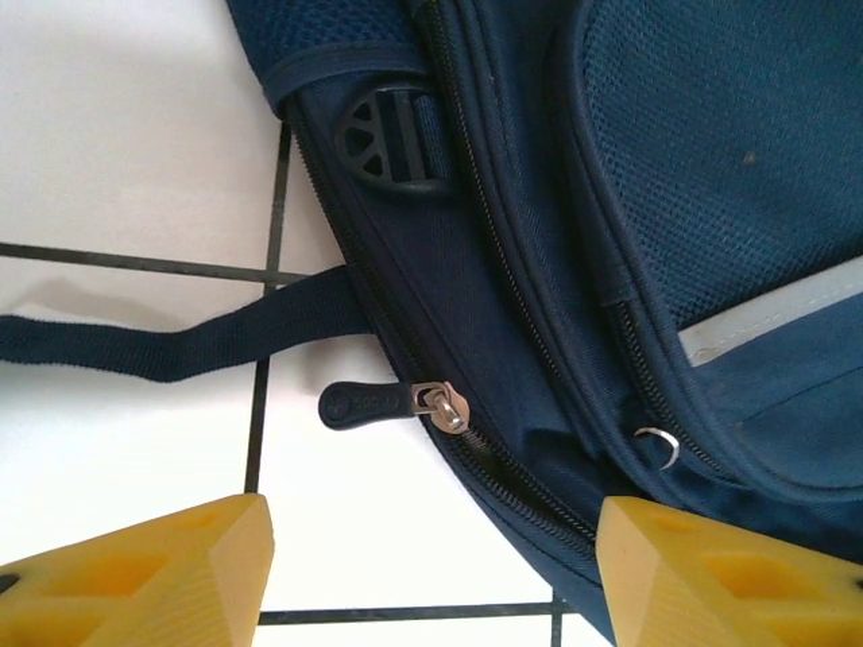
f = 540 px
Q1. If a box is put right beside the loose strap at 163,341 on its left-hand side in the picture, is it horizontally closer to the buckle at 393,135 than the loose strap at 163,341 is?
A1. No.

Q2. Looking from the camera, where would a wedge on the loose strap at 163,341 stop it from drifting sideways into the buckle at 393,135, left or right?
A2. Right.

